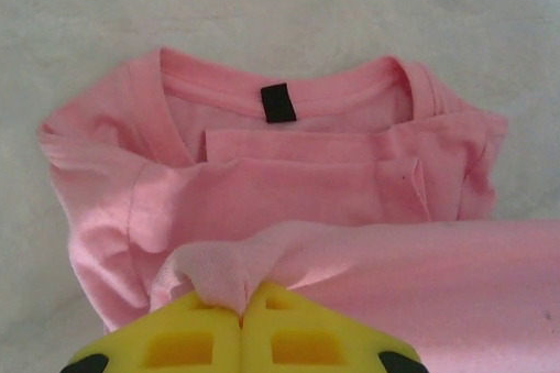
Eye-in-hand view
What's the depth to the small black neck label? Answer: 23 centimetres
i need the depth for the pink cloth at (167, 157) Answer: 21 centimetres
